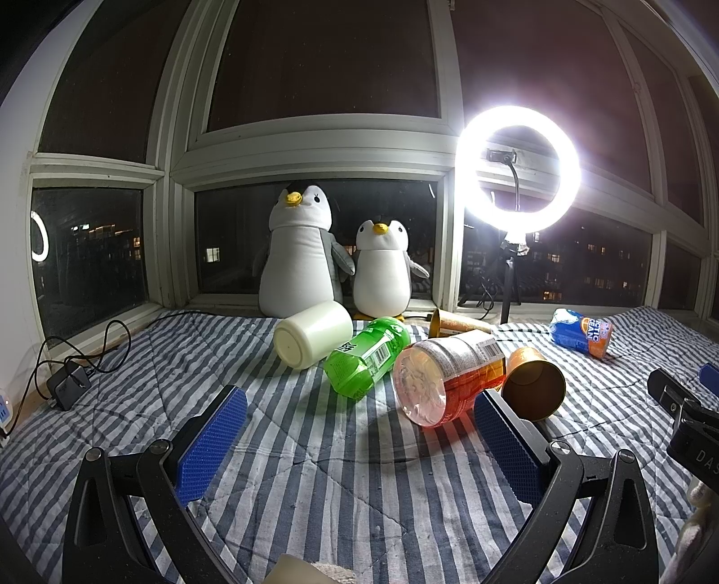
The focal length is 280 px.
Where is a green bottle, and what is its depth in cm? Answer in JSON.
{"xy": [355, 365], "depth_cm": 28.6}
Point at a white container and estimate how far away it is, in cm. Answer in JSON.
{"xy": [305, 337], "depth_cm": 33.9}
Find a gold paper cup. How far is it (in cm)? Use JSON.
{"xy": [535, 386], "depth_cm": 26.3}
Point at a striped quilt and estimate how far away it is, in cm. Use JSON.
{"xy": [323, 477], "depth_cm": 19.0}
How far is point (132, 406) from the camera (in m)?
0.23
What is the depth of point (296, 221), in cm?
50.5
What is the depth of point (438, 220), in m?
0.61
